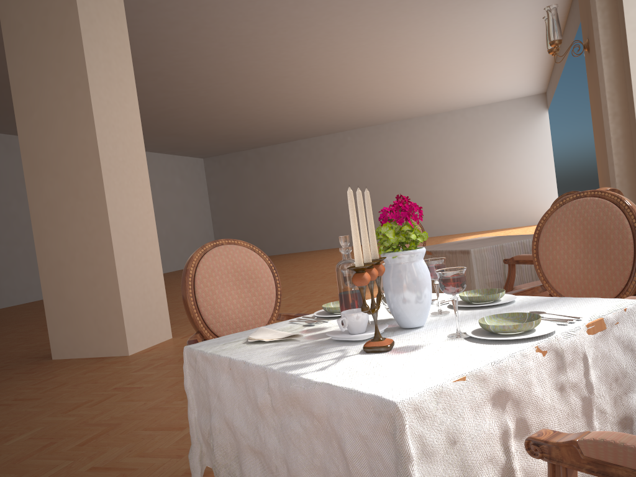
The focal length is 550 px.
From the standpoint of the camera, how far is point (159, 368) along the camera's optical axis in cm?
423

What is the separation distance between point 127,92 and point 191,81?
5.72m

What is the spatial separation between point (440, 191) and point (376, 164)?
2386 millimetres

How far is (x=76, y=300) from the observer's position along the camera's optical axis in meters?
5.05

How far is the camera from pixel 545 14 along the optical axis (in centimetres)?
951

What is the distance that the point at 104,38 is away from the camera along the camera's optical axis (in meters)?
5.06

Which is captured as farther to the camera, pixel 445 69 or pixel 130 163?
pixel 445 69

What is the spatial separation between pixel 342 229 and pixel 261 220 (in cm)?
318

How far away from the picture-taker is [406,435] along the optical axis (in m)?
0.78

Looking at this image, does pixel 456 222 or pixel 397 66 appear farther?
pixel 456 222

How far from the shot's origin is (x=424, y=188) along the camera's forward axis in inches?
723

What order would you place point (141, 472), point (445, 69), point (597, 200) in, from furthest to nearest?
point (445, 69) → point (141, 472) → point (597, 200)

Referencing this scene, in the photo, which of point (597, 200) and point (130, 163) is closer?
point (597, 200)

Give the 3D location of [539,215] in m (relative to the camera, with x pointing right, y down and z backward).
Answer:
(6.93, -0.94, -17.24)

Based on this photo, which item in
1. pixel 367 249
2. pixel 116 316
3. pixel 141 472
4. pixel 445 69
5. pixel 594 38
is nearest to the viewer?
pixel 367 249

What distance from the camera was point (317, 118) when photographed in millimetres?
16205

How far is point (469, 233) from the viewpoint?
17.7 metres

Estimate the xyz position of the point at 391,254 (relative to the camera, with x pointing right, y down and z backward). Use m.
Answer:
(0.16, 0.02, -1.21)

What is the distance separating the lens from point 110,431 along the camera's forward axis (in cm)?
290

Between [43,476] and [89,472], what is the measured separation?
0.22m

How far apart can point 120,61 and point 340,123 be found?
12669 mm

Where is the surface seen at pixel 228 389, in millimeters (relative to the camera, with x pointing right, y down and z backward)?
(-197, 318, -1211)

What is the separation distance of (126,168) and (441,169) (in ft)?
47.2
